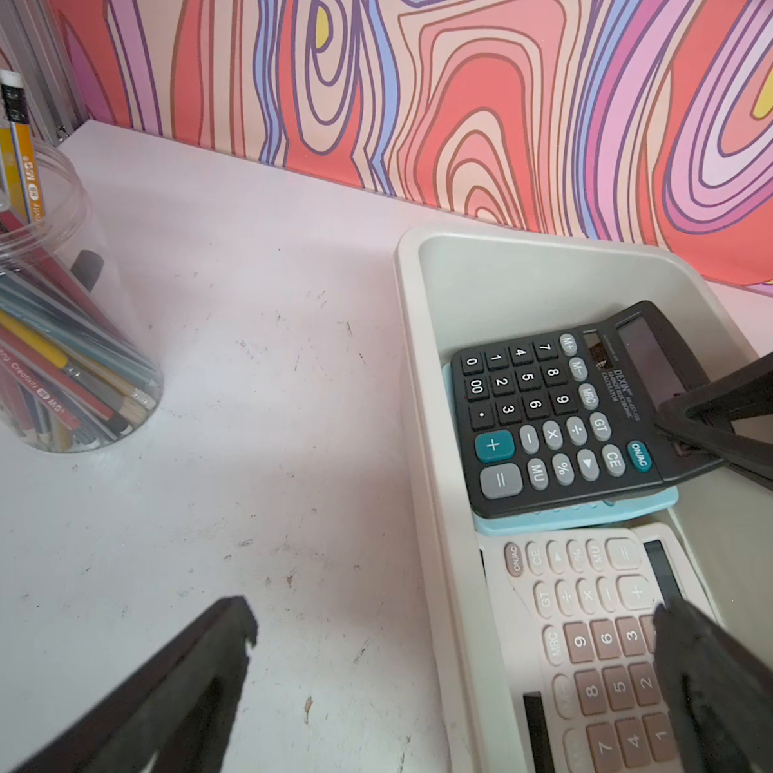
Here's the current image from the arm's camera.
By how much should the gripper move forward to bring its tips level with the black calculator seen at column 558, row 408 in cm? That'd be 16.8 centimeters.
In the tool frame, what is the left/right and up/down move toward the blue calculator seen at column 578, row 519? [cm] The sideways and vertical offset from the gripper's axis to the blue calculator seen at column 578, row 519 is 7.5 centimeters right and 9.3 centimeters down.
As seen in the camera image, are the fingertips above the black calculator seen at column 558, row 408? No.
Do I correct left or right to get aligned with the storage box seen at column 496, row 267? Right, no doubt.
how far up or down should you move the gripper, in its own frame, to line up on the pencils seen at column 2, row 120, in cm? The up/down move of the end effector in its own frame that lines it up with the pencils seen at column 2, row 120 is 9.7 centimeters up.
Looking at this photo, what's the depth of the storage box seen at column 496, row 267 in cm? It's 27.3 centimeters away.
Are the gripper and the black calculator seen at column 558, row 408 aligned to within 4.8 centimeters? No.
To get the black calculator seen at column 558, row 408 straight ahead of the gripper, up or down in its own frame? In the gripper's frame, pointing straight at the black calculator seen at column 558, row 408 requires the gripper to move down.
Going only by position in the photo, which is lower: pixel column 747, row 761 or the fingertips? Pixel column 747, row 761 is lower in the photo.
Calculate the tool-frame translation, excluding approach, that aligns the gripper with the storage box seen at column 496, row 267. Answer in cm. To center the storage box seen at column 496, row 267 on the tool axis, the gripper moves 3.0 centimeters right and 2.4 centimeters up.
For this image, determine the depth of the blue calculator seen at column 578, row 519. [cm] The camera is 25.0 centimeters from the blue calculator seen at column 578, row 519.
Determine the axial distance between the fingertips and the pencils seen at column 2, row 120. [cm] Around 15.3 centimeters forward.
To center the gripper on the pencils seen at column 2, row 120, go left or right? Left.
